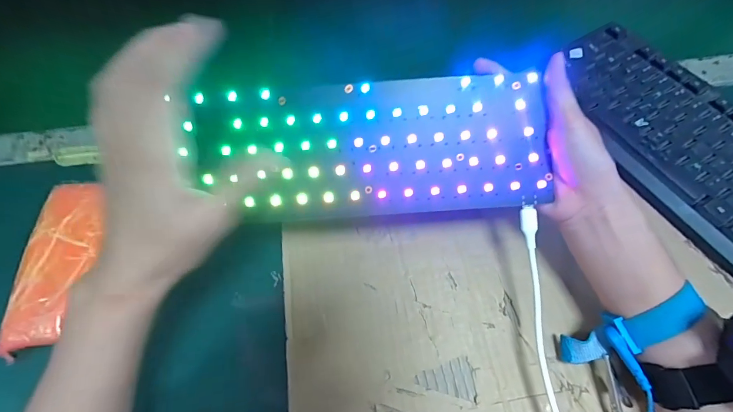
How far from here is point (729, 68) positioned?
1.251ft

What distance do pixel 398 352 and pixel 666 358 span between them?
0.168 meters

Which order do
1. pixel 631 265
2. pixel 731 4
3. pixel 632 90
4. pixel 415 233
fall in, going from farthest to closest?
pixel 731 4 → pixel 632 90 → pixel 415 233 → pixel 631 265

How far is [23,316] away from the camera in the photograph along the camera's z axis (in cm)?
26.4

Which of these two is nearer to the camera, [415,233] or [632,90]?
[415,233]

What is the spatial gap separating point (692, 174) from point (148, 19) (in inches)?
53.66

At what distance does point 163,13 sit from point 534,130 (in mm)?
1274

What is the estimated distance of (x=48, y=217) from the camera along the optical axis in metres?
0.292

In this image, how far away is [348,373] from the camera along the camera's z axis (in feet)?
0.846

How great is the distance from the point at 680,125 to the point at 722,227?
10.1 cm

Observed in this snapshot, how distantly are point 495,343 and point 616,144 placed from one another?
21.5 cm

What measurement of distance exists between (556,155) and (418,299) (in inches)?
5.78

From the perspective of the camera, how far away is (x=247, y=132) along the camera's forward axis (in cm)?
25.4

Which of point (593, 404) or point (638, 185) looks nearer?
point (593, 404)

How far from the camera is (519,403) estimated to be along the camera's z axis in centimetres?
24.7

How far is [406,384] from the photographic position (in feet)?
0.833

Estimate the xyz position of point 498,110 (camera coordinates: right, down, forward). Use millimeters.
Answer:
(95, -69, 254)

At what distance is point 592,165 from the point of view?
0.773ft

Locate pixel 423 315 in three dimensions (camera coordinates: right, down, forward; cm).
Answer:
(4.4, 8.5, 27.4)

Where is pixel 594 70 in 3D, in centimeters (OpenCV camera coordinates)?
(23.3, -13.9, 36.0)

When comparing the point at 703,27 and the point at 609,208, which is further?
the point at 703,27

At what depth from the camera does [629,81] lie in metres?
0.352

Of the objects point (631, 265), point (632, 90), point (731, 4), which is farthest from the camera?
point (731, 4)
